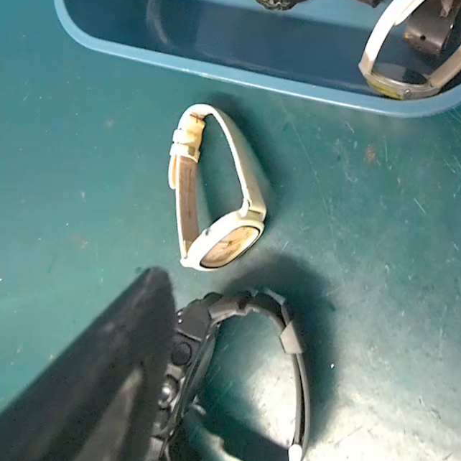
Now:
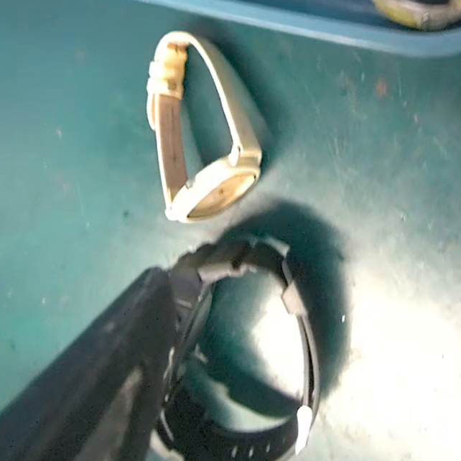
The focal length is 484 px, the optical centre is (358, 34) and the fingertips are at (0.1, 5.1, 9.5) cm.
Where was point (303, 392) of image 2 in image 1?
[294, 433]
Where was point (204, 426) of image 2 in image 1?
out of view
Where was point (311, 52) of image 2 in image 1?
[312, 124]
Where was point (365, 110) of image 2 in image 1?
[356, 174]
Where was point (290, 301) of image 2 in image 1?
[287, 341]
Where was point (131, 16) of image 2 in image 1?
[157, 90]
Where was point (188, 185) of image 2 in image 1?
[203, 235]
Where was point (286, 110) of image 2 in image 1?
[288, 174]
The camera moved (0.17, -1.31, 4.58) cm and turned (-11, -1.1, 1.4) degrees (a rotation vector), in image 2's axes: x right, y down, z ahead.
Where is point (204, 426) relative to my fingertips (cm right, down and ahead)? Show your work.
Match in image 1: out of view, so can't triangulate
Depth ~ 20.7 cm
Right of the camera ~ -6.6 cm
Down from the camera ~ 15.7 cm
Offset = (right, down, depth) - fingertips = (-6.6, 15.7, 20.7) - (0.1, 5.1, 9.5) = (-6.7, 10.6, 11.2) cm
Would closing now pinch that exact spot? no
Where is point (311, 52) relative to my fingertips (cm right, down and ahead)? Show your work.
Match in image 1: (312, 124)
Lens distortion: small, but non-square pixels can throw off triangulation
Depth ~ 22.7 cm
Right of the camera = (x - centre x) * depth / focal length = (311 - 358) * 22.7 / 484 = -2.2 cm
Down from the camera = (y - centre y) * depth / focal length = (52 - 34) * 22.7 / 484 = 0.8 cm
Offset = (right, down, depth) - fingertips = (-2.2, 0.8, 22.7) - (0.1, 5.1, 9.5) = (-2.3, -4.3, 13.2) cm
Would closing now pinch that exact spot? no
